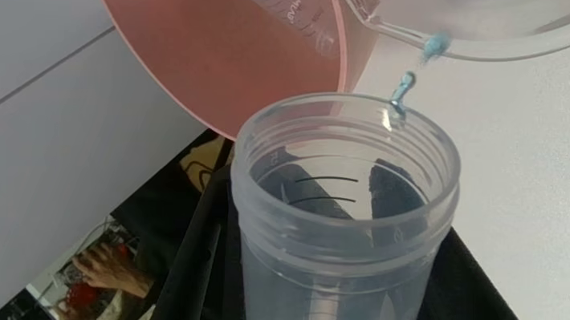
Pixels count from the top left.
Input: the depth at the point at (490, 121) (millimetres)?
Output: Approx. 254 millimetres.
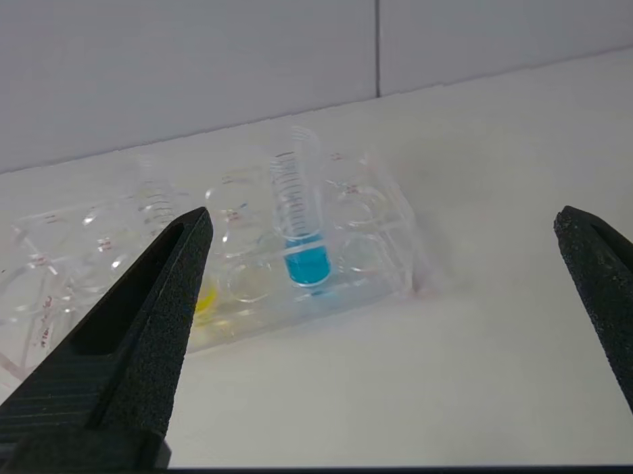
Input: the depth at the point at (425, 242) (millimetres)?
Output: Approx. 333 millimetres.
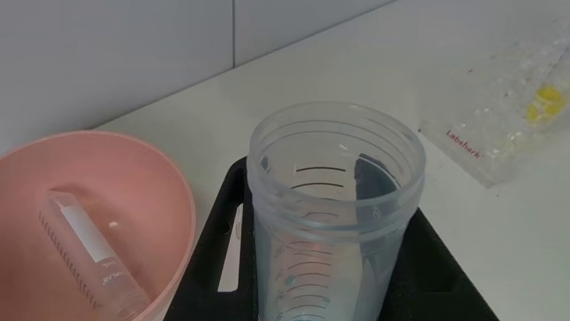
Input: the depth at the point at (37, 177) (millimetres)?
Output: Approx. 281 millimetres.
